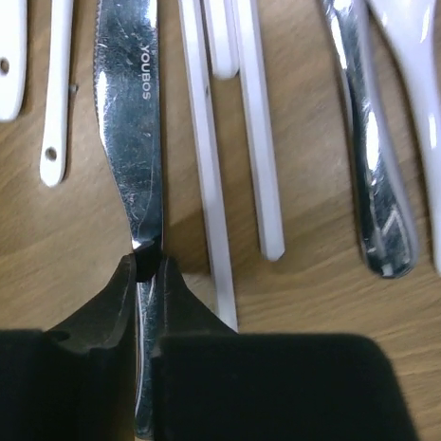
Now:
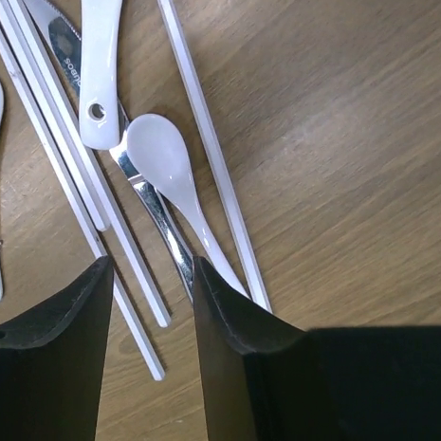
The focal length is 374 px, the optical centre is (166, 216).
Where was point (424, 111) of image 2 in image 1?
out of view
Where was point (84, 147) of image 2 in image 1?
out of view
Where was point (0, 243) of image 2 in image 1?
[74, 89]
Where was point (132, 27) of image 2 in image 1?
out of view
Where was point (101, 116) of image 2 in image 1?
out of view
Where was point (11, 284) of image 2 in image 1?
[78, 160]
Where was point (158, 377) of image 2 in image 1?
hidden
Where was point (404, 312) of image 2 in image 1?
out of view
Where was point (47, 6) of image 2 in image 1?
out of view
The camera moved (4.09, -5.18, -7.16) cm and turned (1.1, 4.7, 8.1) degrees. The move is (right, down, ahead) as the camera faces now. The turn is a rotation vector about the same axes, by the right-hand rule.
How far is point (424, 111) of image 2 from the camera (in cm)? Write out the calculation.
Same point in image 1: out of view, so can't triangulate
Depth by eye ≈ 16.0 cm
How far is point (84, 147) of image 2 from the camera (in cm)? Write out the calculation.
Same point in image 1: out of view, so can't triangulate
Depth by eye ≈ 17.6 cm
